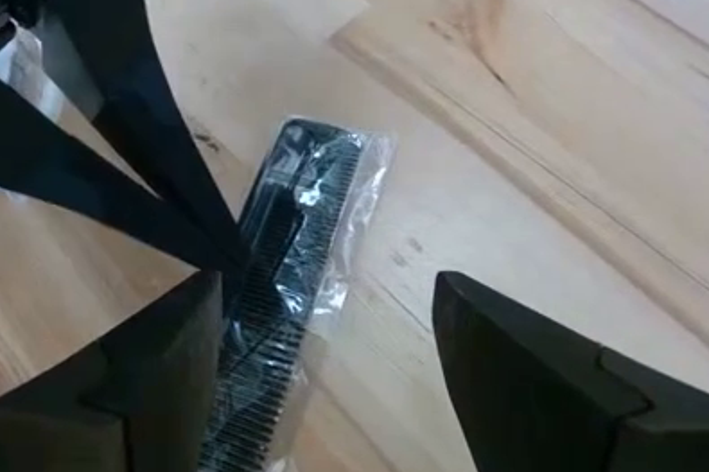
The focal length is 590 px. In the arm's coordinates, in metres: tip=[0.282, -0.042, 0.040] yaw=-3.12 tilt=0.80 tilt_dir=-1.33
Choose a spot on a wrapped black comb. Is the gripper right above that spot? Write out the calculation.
Wrapped black comb: pixel (291, 253)
Going straight down, the gripper lands at: (356, 342)
Gap right in the image: about -0.017 m
Gap up in the image: about 0.026 m
Image right, in the arm's axes = (cos(yaw), sin(yaw)) = (cos(-3.12), sin(-3.12)) = (-1.000, -0.022)
Image up, in the arm's axes = (-sin(yaw), cos(yaw)) = (0.022, -1.000)
Move = gap right * image right + gap up * image up = -0.017 * (-1.000, -0.022) + 0.026 * (0.022, -1.000) = (0.018, -0.026) m
New position = tip + move = (0.282, -0.042) + (0.018, -0.026) = (0.300, -0.068) m
Length of the move = sqrt(0.018^2 + (-0.026)^2) = 0.032 m
Lined up (within 0.02 m)? 0.032 >= 0.02, so no
